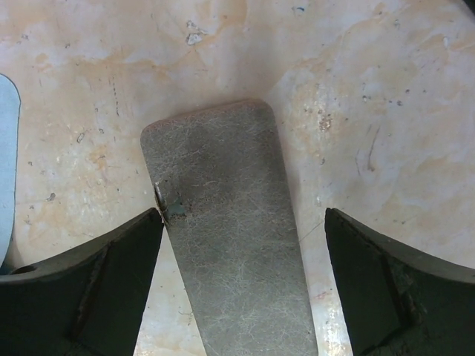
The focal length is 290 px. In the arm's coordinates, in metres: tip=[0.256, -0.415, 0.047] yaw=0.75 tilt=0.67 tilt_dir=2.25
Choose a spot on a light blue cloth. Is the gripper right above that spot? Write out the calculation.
Light blue cloth: at (9, 93)
Spot straight below the gripper: (243, 215)
Offset right in the image ≈ -0.129 m
Offset up in the image ≈ 0.065 m
Image right, in the arm's axes = (cos(yaw), sin(yaw)) = (cos(0.75), sin(0.75)) = (0.732, 0.682)
Image up, in the arm's axes = (-sin(yaw), cos(yaw)) = (-0.682, 0.732)
Move = offset right · image right + offset up · image up = -0.129 · (0.732, 0.682) + 0.065 · (-0.682, 0.732) = (-0.139, -0.040) m
Goal = tip + move = (0.256, -0.415) + (-0.139, -0.040) = (0.117, -0.455) m
Length of the move = √((-0.139)² + (-0.040)²) = 0.145 m
Lined up (within 0.02 m)? 0.145 ≥ 0.02, so no
